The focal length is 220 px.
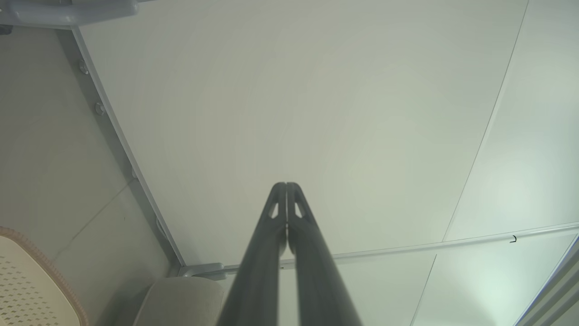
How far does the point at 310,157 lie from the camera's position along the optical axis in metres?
0.735

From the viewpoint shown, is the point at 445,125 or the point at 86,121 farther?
the point at 445,125

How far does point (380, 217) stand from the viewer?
0.886 meters

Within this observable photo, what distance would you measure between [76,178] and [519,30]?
126.4 cm

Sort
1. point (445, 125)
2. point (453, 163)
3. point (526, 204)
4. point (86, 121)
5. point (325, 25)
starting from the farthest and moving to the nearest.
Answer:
point (526, 204)
point (453, 163)
point (445, 125)
point (86, 121)
point (325, 25)

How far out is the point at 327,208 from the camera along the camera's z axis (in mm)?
855

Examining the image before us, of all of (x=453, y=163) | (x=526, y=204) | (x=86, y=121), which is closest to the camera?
(x=86, y=121)

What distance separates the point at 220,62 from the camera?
575 millimetres

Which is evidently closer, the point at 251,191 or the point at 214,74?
the point at 214,74

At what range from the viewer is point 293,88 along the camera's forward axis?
0.620 m

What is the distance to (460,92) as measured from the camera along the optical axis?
63.9cm

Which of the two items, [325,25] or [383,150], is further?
[383,150]

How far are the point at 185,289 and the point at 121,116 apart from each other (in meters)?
0.544

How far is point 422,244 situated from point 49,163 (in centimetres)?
130.1

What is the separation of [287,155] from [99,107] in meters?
0.607

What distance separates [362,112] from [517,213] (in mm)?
875

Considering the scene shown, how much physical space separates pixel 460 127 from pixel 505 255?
831 mm

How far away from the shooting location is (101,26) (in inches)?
20.18

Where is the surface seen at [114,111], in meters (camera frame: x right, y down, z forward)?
(-0.507, -0.180, 0.618)

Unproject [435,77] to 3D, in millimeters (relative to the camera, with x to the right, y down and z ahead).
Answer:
(416, -275, 618)

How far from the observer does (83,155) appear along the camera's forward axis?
1.931 ft

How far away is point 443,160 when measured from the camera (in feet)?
2.487

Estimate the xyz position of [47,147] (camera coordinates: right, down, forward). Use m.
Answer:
(-0.576, -0.061, 0.490)
